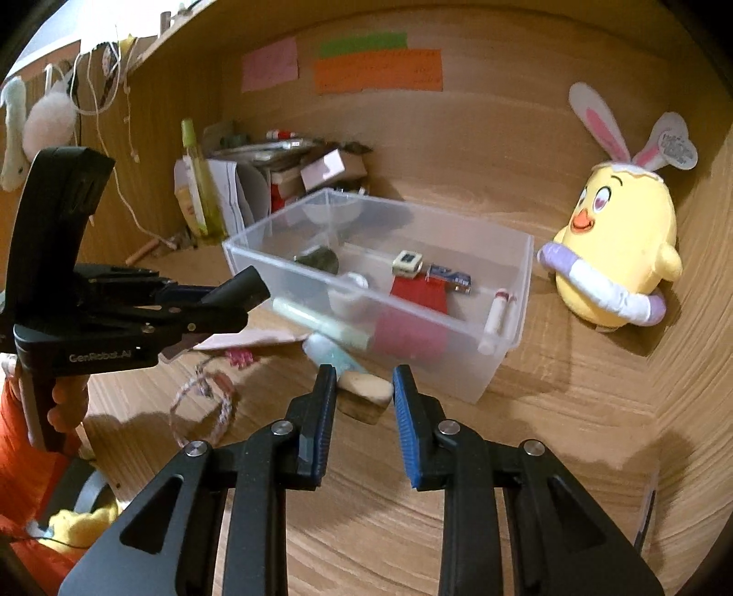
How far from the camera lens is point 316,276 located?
19.8 cm

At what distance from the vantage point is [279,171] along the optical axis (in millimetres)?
370

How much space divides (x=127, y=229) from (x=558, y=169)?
0.700 m

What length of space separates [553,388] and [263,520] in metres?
0.236

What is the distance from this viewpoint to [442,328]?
160 millimetres

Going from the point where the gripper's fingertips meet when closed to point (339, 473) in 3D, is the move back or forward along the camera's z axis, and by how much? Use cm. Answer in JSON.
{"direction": "forward", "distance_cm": 3.0}

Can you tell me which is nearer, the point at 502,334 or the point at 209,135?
the point at 502,334

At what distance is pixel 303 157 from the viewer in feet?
1.233

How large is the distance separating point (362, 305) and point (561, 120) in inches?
13.33

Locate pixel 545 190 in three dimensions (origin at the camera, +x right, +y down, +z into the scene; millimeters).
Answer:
(244, -152, 296)

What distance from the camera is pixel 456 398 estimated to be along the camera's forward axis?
0.198 meters

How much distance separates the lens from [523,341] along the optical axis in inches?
9.25

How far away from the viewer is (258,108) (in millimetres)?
423

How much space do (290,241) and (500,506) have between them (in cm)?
32.1

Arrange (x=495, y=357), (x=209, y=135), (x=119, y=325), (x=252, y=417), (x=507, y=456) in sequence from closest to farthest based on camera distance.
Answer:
(x=507, y=456), (x=119, y=325), (x=495, y=357), (x=252, y=417), (x=209, y=135)

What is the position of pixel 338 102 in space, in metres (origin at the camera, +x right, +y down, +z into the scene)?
(-0.036, -0.316, 0.360)

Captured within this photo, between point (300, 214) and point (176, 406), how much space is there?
0.807 ft

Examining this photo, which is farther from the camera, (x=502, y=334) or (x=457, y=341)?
(x=502, y=334)

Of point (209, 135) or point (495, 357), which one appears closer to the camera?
point (495, 357)

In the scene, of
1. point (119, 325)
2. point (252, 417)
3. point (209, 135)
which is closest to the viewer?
point (119, 325)

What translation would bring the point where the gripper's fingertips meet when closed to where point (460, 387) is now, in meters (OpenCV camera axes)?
(0.069, 0.023, 0.059)

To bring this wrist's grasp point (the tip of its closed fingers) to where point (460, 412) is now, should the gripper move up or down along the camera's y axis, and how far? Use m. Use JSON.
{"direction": "down", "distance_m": 0.043}

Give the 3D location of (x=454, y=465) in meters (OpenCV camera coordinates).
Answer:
(0.024, 0.041, 0.061)

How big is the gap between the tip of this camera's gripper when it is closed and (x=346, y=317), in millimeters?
90

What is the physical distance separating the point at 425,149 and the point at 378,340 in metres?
0.296

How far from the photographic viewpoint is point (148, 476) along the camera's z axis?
140 millimetres

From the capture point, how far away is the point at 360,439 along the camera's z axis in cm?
17.8
